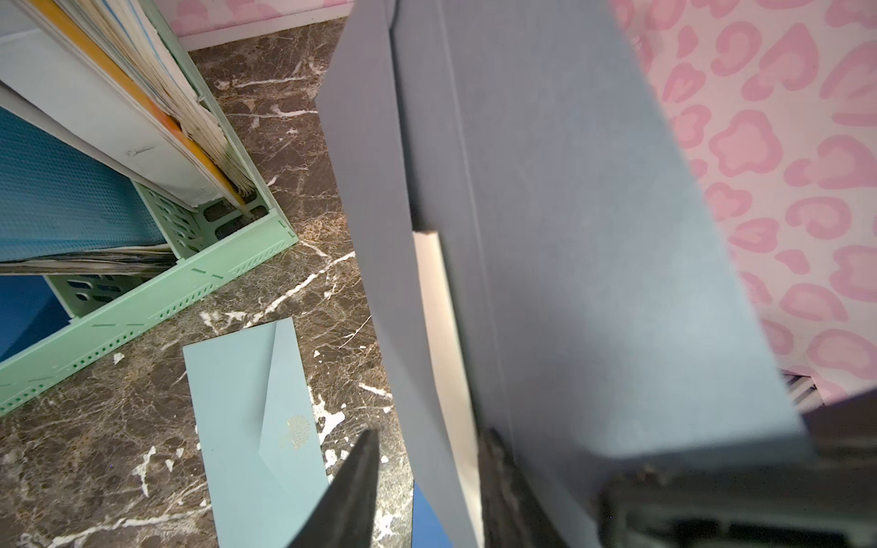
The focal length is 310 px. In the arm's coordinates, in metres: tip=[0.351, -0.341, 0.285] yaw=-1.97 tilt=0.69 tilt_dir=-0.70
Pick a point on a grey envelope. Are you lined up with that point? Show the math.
Grey envelope: at (498, 135)
Spot straight below the gripper: (373, 365)
Gap right in the image ≈ 0.002 m
Gap up in the image ≈ 0.068 m
Image right, in the arm's axes = (cos(yaw), sin(yaw)) = (cos(-1.97), sin(-1.97)) = (-0.389, -0.921)
Image up, in the arm's axes = (-sin(yaw), cos(yaw)) = (0.921, -0.389)
Move = gap right * image right + gap up * image up = 0.002 * (-0.389, -0.921) + 0.068 * (0.921, -0.389) = (0.062, -0.028) m
New position = tip + move = (0.351, -0.341) + (0.062, -0.028) = (0.413, -0.369) m
Distance to move = sqrt(0.062^2 + (-0.028)^2) = 0.068 m
Lined up (within 0.02 m)? 0.068 >= 0.02, so no
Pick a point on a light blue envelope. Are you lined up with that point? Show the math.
Light blue envelope: at (251, 398)
Spot straight below the gripper: (373, 365)
Gap right in the image ≈ -0.126 m
Gap up in the image ≈ -0.028 m
Image right, in the arm's axes = (cos(yaw), sin(yaw)) = (cos(-1.97), sin(-1.97)) = (-0.389, -0.921)
Image up, in the arm's axes = (-sin(yaw), cos(yaw)) = (0.921, -0.389)
Move = gap right * image right + gap up * image up = -0.126 * (-0.389, -0.921) + (-0.028) * (0.921, -0.389) = (0.023, 0.127) m
New position = tip + move = (0.351, -0.341) + (0.023, 0.127) = (0.374, -0.214) m
Distance to move = sqrt(0.023^2 + 0.127^2) = 0.129 m
Lined up (within 0.02 m)? 0.129 >= 0.02, so no
